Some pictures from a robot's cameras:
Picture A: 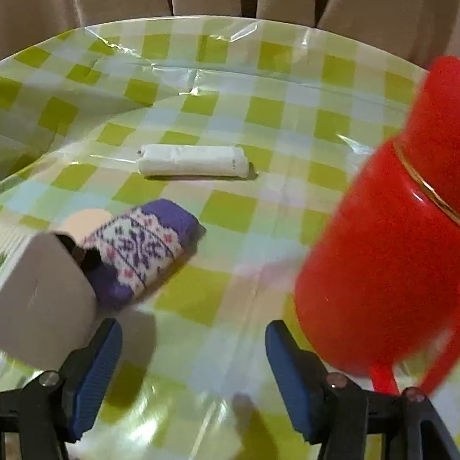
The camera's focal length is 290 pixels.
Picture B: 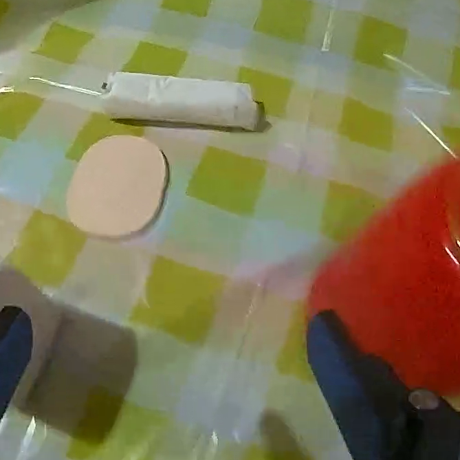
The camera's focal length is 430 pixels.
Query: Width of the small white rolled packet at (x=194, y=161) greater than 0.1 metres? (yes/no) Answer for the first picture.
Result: no
